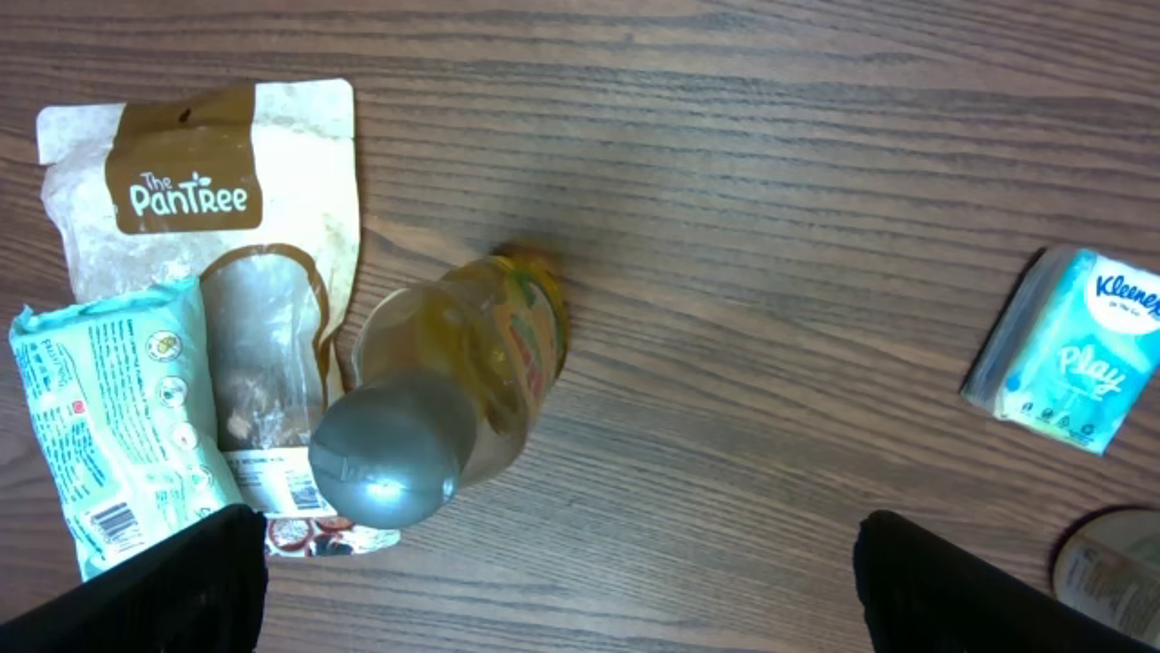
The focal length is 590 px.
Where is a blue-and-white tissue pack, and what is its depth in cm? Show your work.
Location: (1072, 349)
Endpoints: (1030, 431), (1119, 262)
Apparent size = √((1119 − 1030)² + (431 − 262)²) = 191 px
Physical size ≈ 7.4 cm
Depth = focal length × physical size / apparent size = 590 × 7.4 / 191 = 22.9 cm
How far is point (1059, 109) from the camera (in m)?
0.243
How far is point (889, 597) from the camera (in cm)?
8.5
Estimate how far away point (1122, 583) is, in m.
0.242
